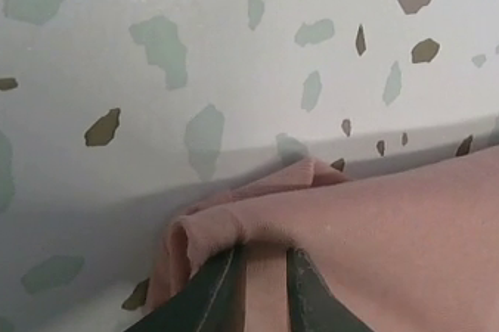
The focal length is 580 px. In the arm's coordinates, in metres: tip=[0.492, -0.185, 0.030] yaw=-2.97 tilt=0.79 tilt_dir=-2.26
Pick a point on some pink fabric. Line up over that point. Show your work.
Pink fabric: pixel (468, 258)
Spot straight below the gripper: (257, 251)
Offset right in the picture ~ 0.084 m
Offset up in the picture ~ -0.027 m
Picture right, in the arm's axes = (cos(yaw), sin(yaw)) = (cos(-2.97), sin(-2.97)) = (-0.985, -0.171)
Picture up, in the arm's axes = (-sin(yaw), cos(yaw)) = (0.171, -0.985)
Move = offset right * picture right + offset up * picture up = 0.084 * (-0.985, -0.171) + (-0.027) * (0.171, -0.985) = (-0.087, 0.012) m
Target = tip + move = (0.492, -0.185) + (-0.087, 0.012) = (0.405, -0.173) m
Length of the move = sqrt((-0.087)**2 + 0.012**2) = 0.088 m
Lined up before the move (within 0.02 m)? 0.088 >= 0.02, so no
